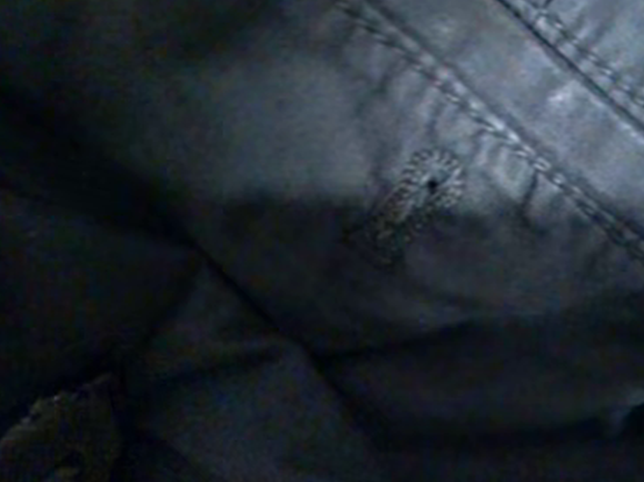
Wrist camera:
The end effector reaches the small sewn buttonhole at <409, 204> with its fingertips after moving 0.3 cm to the right, 2.7 cm up and 1.9 cm forward.
